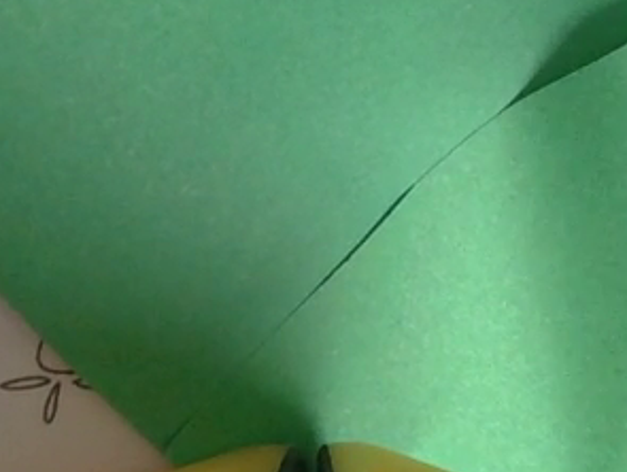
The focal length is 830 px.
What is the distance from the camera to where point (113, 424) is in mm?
82

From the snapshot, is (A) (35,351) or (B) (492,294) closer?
(A) (35,351)

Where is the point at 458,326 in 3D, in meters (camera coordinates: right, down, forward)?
(0.017, 0.010, 0.098)

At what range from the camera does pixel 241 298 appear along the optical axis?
84 millimetres

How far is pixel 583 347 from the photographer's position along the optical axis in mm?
110

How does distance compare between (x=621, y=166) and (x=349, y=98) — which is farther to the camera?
(x=621, y=166)

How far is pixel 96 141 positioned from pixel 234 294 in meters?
0.02

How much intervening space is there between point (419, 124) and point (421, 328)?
24 millimetres

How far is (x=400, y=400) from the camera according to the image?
0.10m

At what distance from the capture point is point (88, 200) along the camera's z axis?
73mm

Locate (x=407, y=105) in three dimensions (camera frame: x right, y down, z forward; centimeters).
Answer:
(1.0, -1.4, 8.6)

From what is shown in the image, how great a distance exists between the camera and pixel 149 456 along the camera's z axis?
85 mm

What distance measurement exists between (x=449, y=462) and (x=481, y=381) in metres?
0.01

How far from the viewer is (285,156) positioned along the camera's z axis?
0.267 ft

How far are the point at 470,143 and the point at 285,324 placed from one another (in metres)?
0.03

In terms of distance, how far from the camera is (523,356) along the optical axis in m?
0.10

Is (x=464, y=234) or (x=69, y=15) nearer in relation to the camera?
(x=69, y=15)

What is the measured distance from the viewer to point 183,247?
7.9 cm

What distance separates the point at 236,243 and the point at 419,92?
0.082 feet

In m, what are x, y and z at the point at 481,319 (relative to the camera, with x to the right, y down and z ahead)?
(0.020, 0.010, 0.100)
